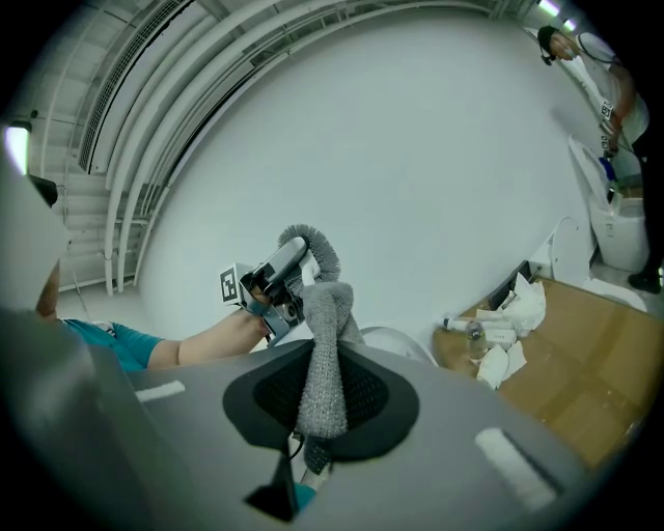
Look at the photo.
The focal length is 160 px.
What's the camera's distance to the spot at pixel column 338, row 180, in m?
0.660 m
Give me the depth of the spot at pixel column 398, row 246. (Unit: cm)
63.1 cm
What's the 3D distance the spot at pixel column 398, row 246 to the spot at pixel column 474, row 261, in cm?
36.0 cm
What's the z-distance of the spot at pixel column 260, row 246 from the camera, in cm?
79.1 cm
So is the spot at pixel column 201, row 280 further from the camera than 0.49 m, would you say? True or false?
true
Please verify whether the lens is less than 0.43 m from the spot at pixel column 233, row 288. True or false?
true
